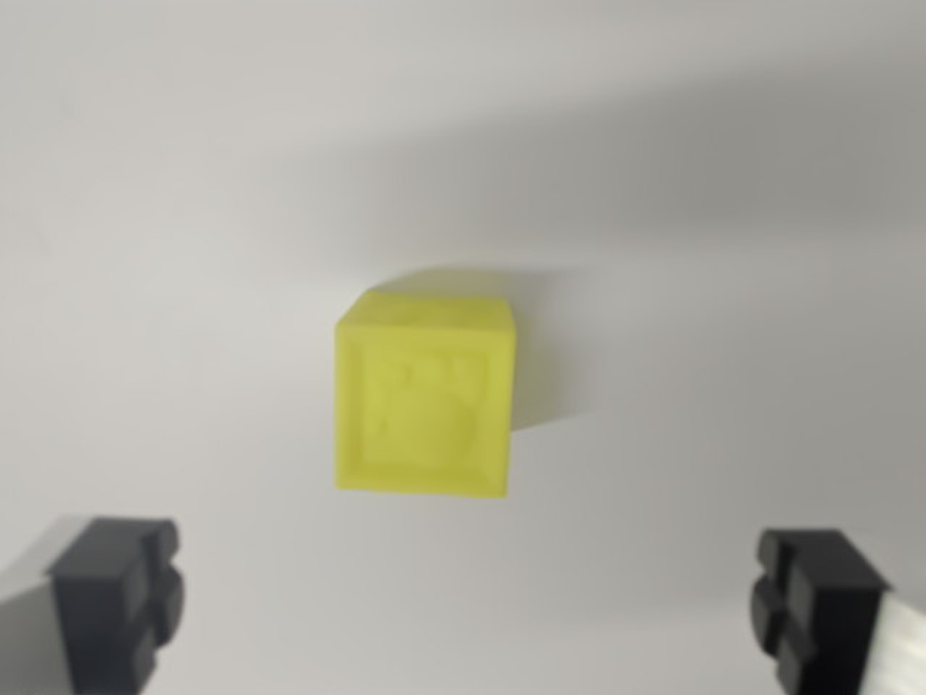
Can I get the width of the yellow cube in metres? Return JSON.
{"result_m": 0.054}
